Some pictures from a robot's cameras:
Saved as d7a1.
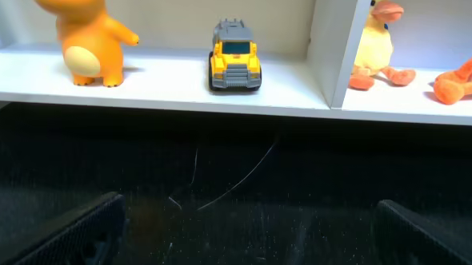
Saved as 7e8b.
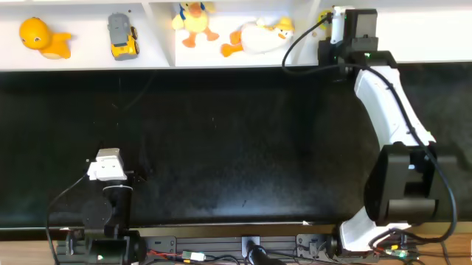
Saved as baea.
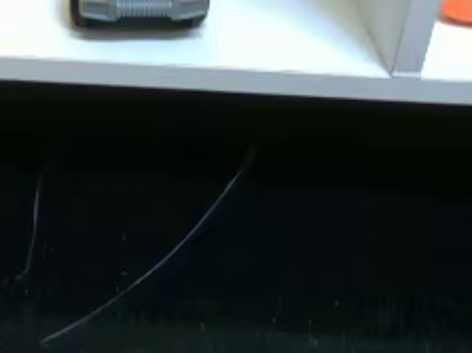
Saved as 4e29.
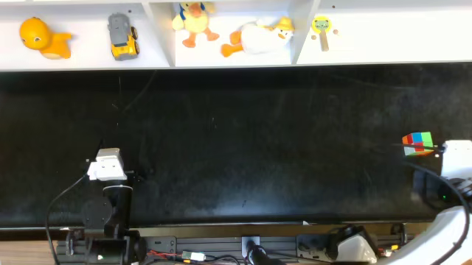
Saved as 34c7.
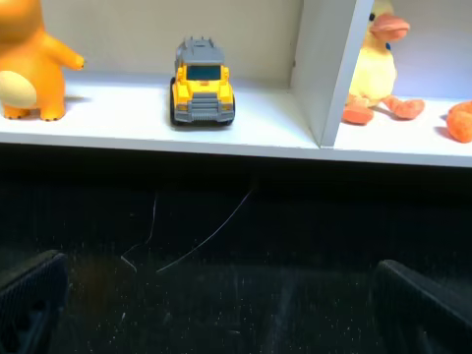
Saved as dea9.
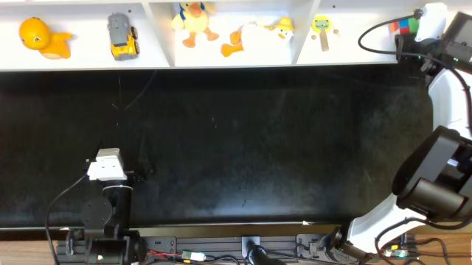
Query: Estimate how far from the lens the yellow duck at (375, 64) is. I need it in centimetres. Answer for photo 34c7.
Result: 34.5 cm
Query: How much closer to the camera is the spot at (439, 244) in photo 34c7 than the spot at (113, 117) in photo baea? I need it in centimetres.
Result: 7.9 cm
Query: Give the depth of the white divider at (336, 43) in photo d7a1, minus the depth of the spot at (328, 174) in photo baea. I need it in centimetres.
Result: -10.6 cm
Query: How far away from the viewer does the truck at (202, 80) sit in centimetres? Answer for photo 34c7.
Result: 29.4 cm
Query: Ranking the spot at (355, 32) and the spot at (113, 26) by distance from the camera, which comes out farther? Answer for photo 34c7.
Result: the spot at (113, 26)
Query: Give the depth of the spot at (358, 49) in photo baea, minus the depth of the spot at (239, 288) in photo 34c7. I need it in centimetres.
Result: 5.0 cm
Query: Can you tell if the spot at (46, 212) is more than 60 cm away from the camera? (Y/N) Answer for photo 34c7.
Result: N
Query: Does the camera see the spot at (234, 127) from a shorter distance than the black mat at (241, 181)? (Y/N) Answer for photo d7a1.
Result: N
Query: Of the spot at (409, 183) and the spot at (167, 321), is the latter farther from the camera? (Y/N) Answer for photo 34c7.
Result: N
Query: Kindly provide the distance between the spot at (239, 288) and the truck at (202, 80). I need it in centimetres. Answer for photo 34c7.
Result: 18.7 cm
